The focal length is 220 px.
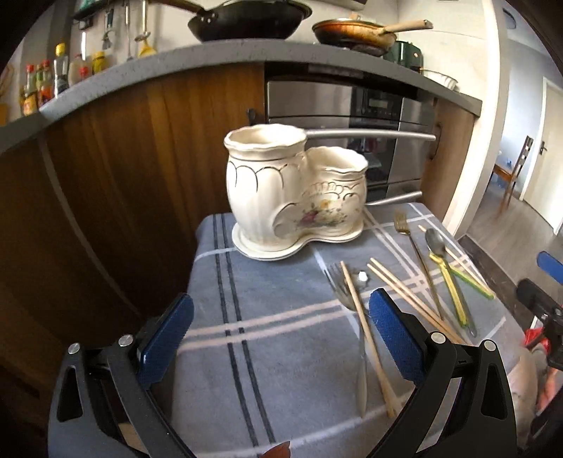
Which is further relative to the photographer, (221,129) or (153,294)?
(153,294)

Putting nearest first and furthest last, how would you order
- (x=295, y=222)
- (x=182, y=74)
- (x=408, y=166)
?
1. (x=295, y=222)
2. (x=182, y=74)
3. (x=408, y=166)

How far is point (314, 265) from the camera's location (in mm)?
272

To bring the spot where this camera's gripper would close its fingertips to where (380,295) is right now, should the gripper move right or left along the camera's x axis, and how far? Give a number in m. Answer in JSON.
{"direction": "right", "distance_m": 0.049}

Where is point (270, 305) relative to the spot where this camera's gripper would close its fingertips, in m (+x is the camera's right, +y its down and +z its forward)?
(-0.012, 0.045, 0.097)

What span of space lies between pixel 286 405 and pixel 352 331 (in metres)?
0.100

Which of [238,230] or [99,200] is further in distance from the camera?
[99,200]

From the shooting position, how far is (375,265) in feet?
0.879

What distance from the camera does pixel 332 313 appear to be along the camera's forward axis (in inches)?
8.58

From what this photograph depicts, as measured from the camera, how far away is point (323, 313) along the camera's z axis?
0.219 metres

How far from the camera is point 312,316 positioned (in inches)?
8.50

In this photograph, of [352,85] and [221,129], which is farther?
[352,85]

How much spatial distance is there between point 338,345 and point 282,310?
0.233 ft

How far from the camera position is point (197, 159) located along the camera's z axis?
0.378m

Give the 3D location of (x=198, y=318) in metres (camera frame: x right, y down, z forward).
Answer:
(-0.091, 0.094, 0.212)

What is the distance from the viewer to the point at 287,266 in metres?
0.270

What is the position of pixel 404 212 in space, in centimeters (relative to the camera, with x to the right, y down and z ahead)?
(23.0, -3.8, 36.1)

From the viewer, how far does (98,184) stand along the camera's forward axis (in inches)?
12.11

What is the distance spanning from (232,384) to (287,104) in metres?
0.450

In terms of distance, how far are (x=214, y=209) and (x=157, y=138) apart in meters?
0.198

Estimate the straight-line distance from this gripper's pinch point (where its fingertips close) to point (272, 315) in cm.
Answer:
10.3

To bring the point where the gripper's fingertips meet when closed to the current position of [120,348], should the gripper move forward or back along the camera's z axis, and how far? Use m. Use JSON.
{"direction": "back", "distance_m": 0.075}

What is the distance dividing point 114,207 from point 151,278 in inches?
8.77

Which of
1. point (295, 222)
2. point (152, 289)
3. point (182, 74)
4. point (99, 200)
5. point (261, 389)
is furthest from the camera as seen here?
point (152, 289)

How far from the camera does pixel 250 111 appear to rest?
34.6 centimetres

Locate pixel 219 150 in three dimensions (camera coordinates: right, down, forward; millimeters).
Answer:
(-120, -158, 386)

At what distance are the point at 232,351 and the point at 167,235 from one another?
0.352 metres
